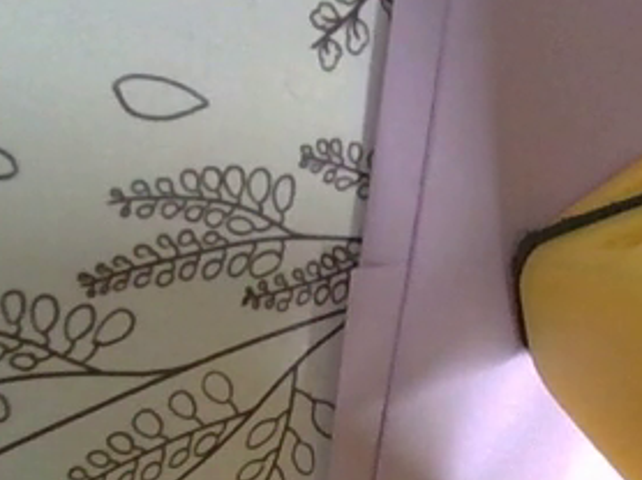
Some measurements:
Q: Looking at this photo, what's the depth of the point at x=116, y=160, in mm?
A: About 70 mm.
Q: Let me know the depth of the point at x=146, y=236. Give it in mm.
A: About 73 mm.
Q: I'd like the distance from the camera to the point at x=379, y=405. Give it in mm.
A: About 86 mm.
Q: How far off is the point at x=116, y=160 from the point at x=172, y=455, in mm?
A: About 25 mm.
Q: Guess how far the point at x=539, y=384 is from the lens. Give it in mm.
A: About 95 mm.
